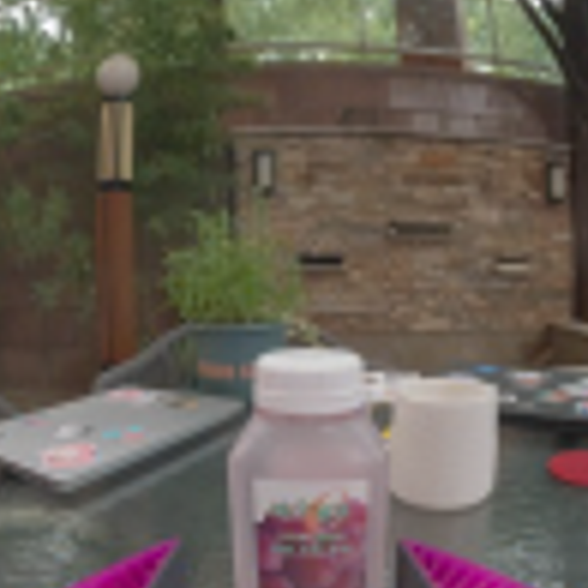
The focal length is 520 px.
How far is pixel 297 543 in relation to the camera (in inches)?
7.42

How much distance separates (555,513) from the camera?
370mm

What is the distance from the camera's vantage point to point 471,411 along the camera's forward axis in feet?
1.311

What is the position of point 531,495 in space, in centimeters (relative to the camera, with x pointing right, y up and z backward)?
(21.3, -17.6, -41.1)

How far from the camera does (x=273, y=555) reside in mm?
190

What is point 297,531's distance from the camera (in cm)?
18.8

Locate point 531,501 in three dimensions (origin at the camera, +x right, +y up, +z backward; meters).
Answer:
(0.209, -0.177, -0.400)

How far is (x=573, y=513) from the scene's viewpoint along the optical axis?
0.366m

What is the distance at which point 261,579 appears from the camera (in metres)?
0.192

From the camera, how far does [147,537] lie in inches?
14.19

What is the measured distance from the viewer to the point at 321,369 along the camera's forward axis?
0.198 metres
